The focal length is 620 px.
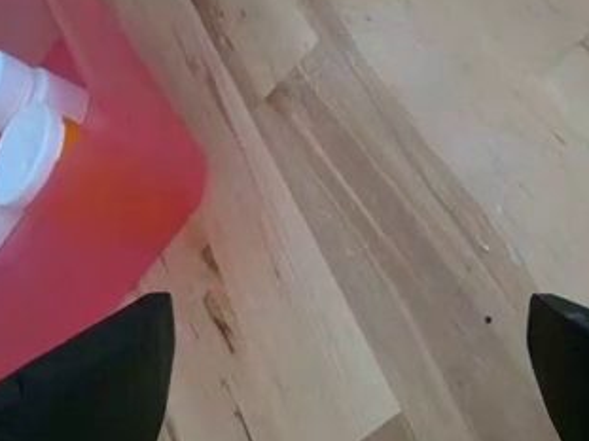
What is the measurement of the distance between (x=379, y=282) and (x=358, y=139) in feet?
0.182

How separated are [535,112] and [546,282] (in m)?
0.052

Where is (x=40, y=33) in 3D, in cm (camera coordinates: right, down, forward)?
(-17.5, -13.0, 42.1)

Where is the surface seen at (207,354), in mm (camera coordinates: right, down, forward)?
(-34, 52, 239)

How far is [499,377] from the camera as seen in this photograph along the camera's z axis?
164 mm

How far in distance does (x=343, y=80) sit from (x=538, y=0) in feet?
0.247

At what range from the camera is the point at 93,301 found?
27.2 cm

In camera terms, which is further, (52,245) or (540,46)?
(52,245)

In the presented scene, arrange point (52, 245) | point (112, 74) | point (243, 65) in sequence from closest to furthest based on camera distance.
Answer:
point (52, 245) < point (112, 74) < point (243, 65)

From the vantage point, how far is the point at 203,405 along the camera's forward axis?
23.2cm

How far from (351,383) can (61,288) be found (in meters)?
0.134

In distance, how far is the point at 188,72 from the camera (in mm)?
311

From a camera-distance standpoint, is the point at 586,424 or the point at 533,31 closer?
the point at 586,424

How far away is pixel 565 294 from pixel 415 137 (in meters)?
0.073

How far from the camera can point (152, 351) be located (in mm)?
92

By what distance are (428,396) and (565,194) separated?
0.224 feet

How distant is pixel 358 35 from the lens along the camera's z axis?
23.9cm

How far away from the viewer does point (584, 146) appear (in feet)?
0.549

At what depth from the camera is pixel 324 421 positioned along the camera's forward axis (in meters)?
0.195

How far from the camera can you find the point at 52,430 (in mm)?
63

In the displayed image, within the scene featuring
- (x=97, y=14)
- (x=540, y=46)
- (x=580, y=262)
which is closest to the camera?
(x=580, y=262)

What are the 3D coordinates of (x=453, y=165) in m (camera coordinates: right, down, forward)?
(0.050, -0.017, 0.193)
